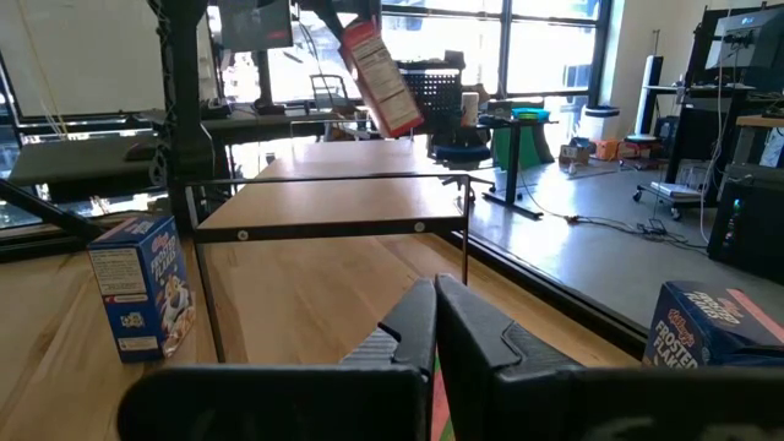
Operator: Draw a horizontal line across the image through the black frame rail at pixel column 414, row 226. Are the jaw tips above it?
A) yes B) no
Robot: B
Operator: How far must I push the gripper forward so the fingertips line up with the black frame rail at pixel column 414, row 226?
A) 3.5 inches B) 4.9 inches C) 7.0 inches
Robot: C
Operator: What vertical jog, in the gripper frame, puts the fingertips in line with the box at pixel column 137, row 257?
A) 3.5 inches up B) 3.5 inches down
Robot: B
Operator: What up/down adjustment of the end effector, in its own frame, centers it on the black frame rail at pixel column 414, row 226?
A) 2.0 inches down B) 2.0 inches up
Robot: A
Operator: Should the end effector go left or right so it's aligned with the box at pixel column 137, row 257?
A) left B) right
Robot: A
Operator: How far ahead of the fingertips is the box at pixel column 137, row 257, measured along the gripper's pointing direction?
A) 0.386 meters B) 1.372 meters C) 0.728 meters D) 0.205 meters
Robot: D
